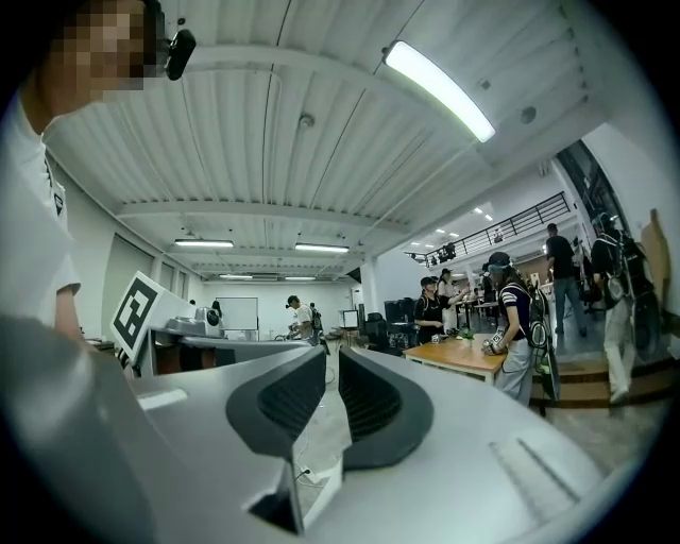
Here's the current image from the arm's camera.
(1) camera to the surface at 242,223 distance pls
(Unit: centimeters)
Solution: 274.1 cm
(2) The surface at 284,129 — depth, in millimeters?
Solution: 1214 mm
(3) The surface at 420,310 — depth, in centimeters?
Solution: 202.9 cm
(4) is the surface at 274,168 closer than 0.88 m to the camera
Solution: No
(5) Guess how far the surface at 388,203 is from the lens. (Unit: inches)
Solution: 100.8 in
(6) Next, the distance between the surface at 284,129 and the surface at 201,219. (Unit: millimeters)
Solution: 2310 mm
